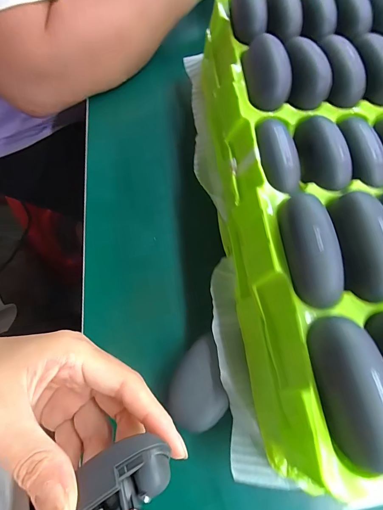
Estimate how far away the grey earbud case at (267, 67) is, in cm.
22.3
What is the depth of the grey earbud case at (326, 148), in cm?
20.4
